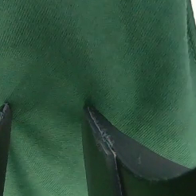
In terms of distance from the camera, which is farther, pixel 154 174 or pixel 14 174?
pixel 14 174

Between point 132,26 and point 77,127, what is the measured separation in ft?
0.182

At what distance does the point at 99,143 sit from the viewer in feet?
0.329

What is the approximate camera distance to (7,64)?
0.442 feet

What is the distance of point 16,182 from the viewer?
6.37 inches

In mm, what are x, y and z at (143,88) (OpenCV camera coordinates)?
(22, -5, 155)

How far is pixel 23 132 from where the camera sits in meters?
0.153

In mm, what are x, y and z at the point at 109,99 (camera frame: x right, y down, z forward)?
(5, 0, 154)

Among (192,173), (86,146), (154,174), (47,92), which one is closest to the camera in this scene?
(192,173)

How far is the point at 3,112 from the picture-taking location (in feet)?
0.425

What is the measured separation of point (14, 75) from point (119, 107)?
0.177 ft

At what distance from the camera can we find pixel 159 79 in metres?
0.153

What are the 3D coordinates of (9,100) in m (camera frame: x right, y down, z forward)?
(-0.042, 0.001, 0.145)

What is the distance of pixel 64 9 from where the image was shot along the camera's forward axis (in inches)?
5.01

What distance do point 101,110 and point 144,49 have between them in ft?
0.118

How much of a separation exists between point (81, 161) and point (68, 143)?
0.043ft

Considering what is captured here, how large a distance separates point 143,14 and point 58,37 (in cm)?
3.8

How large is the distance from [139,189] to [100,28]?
89 mm

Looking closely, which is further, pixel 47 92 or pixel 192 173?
pixel 47 92

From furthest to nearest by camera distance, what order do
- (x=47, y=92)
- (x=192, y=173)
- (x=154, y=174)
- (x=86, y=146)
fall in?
1. (x=47, y=92)
2. (x=86, y=146)
3. (x=154, y=174)
4. (x=192, y=173)

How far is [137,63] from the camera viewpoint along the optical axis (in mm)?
148

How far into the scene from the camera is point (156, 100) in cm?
15.9

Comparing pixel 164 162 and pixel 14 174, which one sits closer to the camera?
pixel 164 162
